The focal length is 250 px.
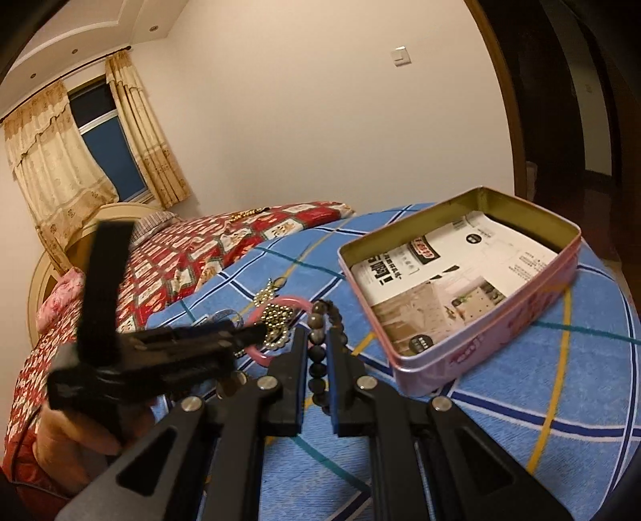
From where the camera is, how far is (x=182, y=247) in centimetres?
76.6

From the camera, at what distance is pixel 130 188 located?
1.689 m

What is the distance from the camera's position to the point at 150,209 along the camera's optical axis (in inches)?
70.52

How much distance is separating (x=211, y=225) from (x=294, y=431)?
944 mm

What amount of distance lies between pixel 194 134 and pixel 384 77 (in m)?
1.997

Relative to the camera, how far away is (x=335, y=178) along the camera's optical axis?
1513 millimetres

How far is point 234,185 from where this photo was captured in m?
2.187

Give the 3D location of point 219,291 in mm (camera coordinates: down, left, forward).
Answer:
(27, 136, 340)

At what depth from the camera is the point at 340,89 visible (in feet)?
3.523

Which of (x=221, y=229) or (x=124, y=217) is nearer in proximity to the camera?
(x=221, y=229)

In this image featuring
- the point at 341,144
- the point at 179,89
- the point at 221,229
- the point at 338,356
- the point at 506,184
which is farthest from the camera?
the point at 179,89

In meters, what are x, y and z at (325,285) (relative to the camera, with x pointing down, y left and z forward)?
(0.013, -0.013, 0.276)

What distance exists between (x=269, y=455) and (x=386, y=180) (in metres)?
1.423

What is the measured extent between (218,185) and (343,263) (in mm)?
2498

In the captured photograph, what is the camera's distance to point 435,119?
0.910 metres

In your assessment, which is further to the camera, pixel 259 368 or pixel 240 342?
pixel 259 368

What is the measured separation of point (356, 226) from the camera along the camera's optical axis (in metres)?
0.352

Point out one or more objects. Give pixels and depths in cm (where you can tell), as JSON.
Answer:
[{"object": "blue checked bedspread", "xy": [581, 385]}, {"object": "open pink rectangular tin", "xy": [481, 337], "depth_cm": 11.8}]
